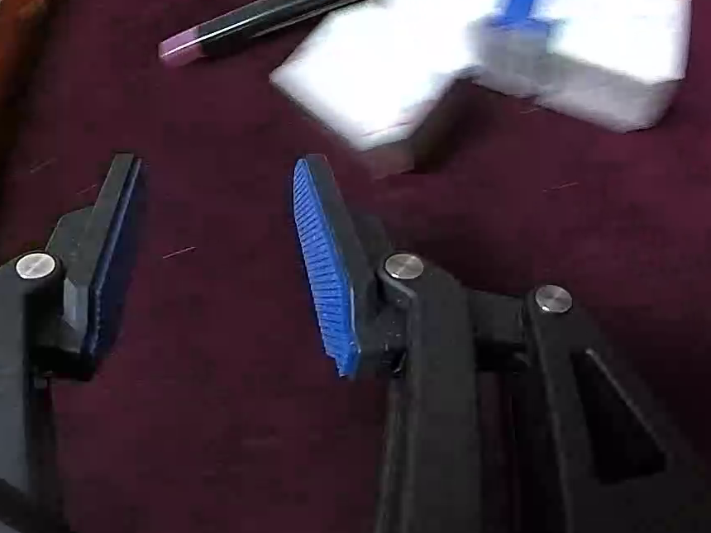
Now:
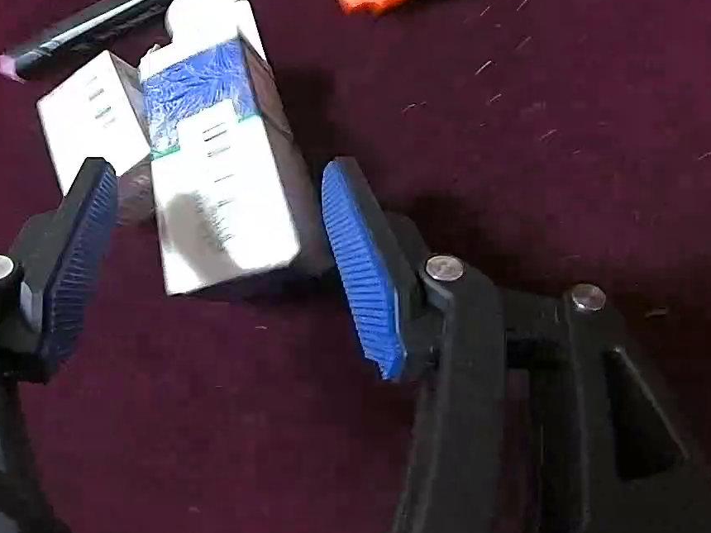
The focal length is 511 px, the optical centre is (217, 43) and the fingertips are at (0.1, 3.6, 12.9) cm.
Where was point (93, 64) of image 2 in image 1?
[334, 32]
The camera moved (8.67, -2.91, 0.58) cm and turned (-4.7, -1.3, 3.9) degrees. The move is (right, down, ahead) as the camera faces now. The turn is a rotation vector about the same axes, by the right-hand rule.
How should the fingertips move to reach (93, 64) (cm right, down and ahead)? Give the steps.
Match in image 1: (334, 32)
Lens distortion: small
Without the rotation = (334, 32) rotated by (4.7, 1.3, -3.9) degrees = (345, -19)
Disparity in x = 345 - 93 = 252 px
Pixels from centre = 345 - 217 = 128 px
Depth = (focal length * move right - pixels from centre * move ahead) / disparity = (511 * 8.67 - 128 * 0.58) / 252 = (4430.37 - 74.24) / 252 = 4356.13 / 252 = 17.3 cm
Right of the camera = (x - centre x) * depth / focal length = (93 - 217) * 17.3 / 511 = -4.2 cm
Down from the camera = (y - centre y) * depth / focal length = (64 - 43) * 17.3 / 511 = 0.7 cm
Offset = (right, down, depth) - fingertips = (-4.2, 0.7, 17.3) - (0.1, 3.6, 12.9) = (-4.3, -2.9, 4.4) cm
Between the fingers? no
